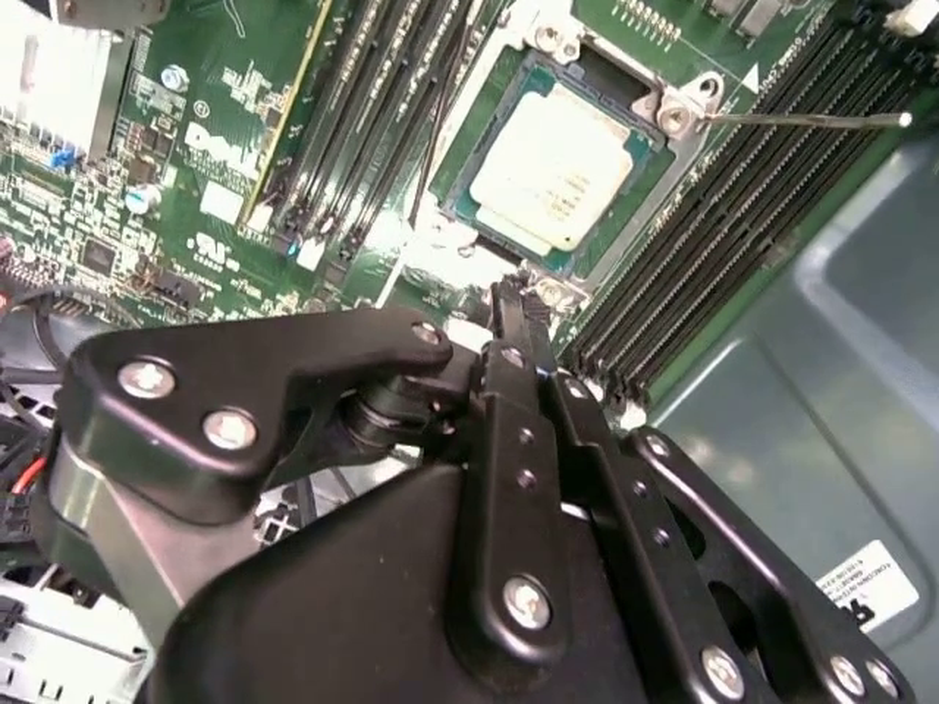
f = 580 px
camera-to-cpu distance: 7 inches
